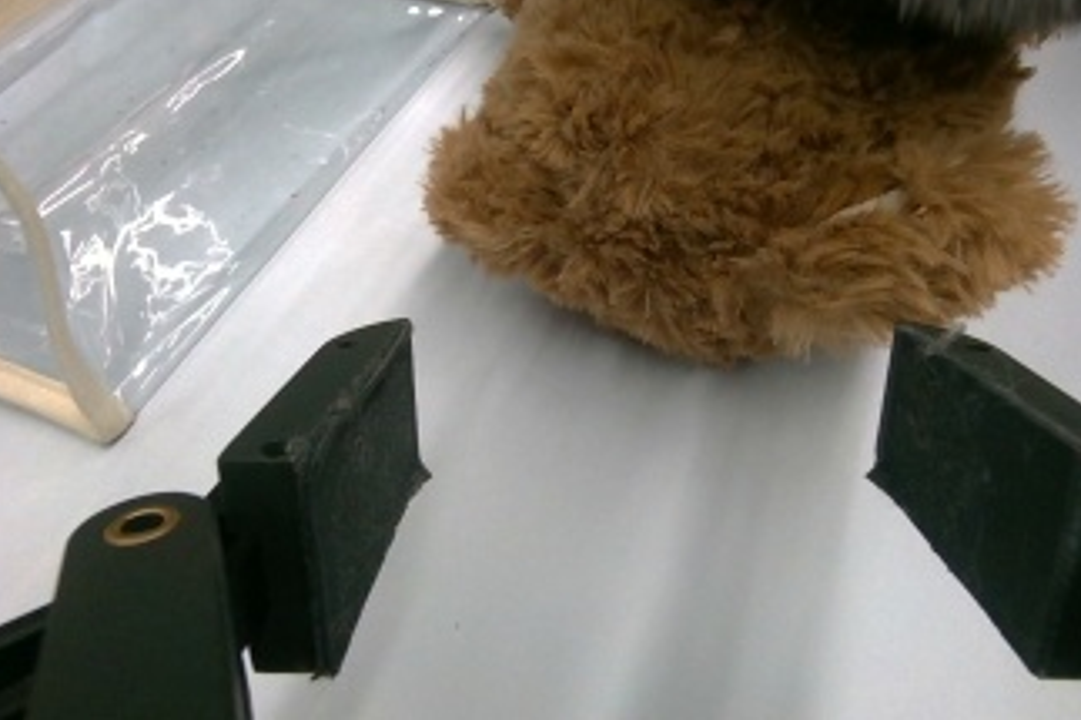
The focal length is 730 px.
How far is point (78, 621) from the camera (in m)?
0.05
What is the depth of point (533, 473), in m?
0.20
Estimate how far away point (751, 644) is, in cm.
17.0
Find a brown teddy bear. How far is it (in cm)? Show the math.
Position in the image: (747, 169)
Edge pixels: (482, 93), (1068, 221)
Span in pixels = sqrt((1068 - 482)^2 + (221 - 93)^2) = 600 px
Real span: about 12.9 cm
Depth = focal length * real span / span in pixels = 730 * 12.9 / 600 = 15.7 cm
